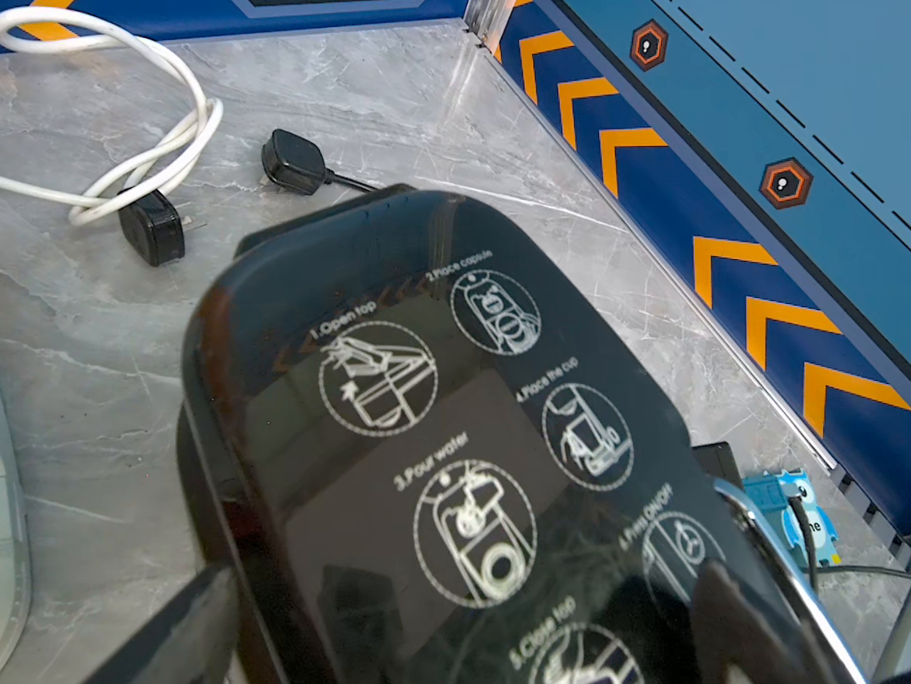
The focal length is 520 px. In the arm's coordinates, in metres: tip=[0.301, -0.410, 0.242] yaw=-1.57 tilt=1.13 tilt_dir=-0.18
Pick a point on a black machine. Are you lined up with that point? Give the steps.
Black machine: pixel (490, 584)
Going straight down, the gripper lands at: (467, 588)
Error right in the image ≈ 0.001 m
Error up in the image ≈ -0.001 m
Image right, in the arm's axes = (cos(yaw), sin(yaw)) = (cos(-1.57), sin(-1.57)) = (0.001, -1.000)
Image up, in the arm's axes = (-sin(yaw), cos(yaw)) = (1.000, 0.001)
Move = error right · image right + error up · image up = 0.001 · (0.001, -1.000) + (-0.001) · (1.000, 0.001) = (-0.001, -0.001) m
Goal = tip + move = (0.301, -0.410) + (-0.001, -0.001) = (0.300, -0.411) m
Length of the move = √((-0.001)² + (-0.001)²) = 0.001 m
Lined up (within 0.02 m)? 0.001 < 0.02, so yes
